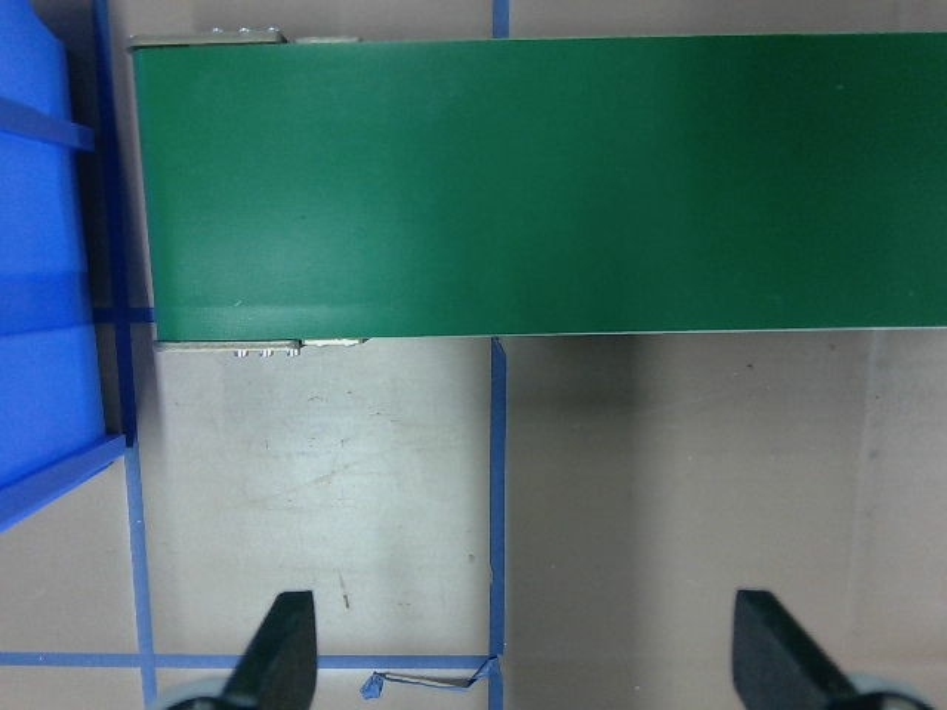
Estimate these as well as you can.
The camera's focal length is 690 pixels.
> how far forward must the claw go to be level with the blue bin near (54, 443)
22.2 cm forward.
> Would the gripper have to move left or right to meet the blue bin?
For the blue bin, it's left.
